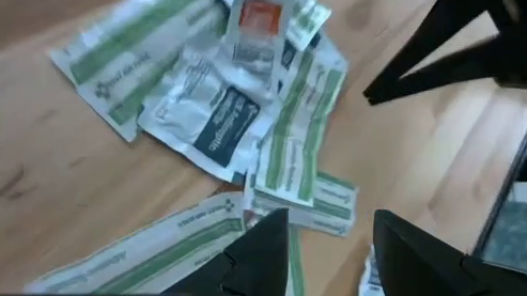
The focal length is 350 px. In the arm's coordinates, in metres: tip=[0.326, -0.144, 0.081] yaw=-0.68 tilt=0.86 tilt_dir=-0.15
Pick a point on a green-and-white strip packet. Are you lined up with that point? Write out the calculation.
Green-and-white strip packet: at (115, 61)
Spot straight below the gripper: (212, 212)
Gap right in the picture ~ -0.042 m
Gap up in the picture ~ 0.061 m
Picture right, in the arm's axes = (cos(yaw), sin(yaw)) = (cos(-0.68), sin(-0.68)) = (0.778, -0.629)
Picture up, in the arm's axes = (-sin(yaw), cos(yaw)) = (0.629, 0.778)
Move = gap right * picture right + gap up * picture up = -0.042 * (0.778, -0.629) + 0.061 * (0.629, 0.778) = (0.006, 0.074) m
New position = tip + move = (0.326, -0.144) + (0.006, 0.074) = (0.332, -0.070) m
Distance to move = sqrt(0.006**2 + 0.074**2) = 0.074 m
Lined up (within 0.02 m)? 0.074 >= 0.02, so no
